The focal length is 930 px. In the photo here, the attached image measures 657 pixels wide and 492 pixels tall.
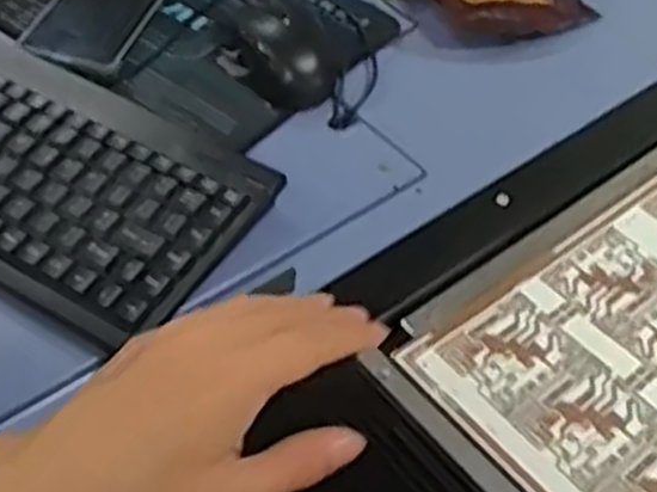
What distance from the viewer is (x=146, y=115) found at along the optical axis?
57.6 centimetres

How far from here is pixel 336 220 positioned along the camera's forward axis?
1.834 ft

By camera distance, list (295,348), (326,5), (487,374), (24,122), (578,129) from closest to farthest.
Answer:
(295,348)
(487,374)
(24,122)
(578,129)
(326,5)

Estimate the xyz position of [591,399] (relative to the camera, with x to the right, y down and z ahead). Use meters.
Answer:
(0.135, 0.078, 0.488)

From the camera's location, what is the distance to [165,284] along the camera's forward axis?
48.7 cm

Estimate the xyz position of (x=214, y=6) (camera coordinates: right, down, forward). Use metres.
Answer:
(-0.087, -0.182, 0.693)

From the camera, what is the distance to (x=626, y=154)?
2.022 ft

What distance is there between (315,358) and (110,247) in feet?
0.556

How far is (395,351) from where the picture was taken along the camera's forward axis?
49.5 centimetres

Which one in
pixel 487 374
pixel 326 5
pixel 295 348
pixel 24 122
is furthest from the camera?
pixel 326 5

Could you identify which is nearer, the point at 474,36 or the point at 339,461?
the point at 339,461

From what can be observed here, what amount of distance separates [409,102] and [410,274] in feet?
0.507

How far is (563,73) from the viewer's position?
677 millimetres

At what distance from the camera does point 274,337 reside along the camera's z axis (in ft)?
1.247

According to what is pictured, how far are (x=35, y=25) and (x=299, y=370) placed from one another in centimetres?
40.5

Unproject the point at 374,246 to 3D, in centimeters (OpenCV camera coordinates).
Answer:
(2.7, 0.0, 55.1)

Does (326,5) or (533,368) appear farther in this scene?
(326,5)

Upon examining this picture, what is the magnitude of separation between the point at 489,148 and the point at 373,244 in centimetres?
11.8

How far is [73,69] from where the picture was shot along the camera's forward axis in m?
0.624

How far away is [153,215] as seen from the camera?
519mm

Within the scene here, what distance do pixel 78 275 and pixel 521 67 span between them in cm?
36.5

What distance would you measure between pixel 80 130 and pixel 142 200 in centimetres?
6.9

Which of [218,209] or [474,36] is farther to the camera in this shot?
[474,36]
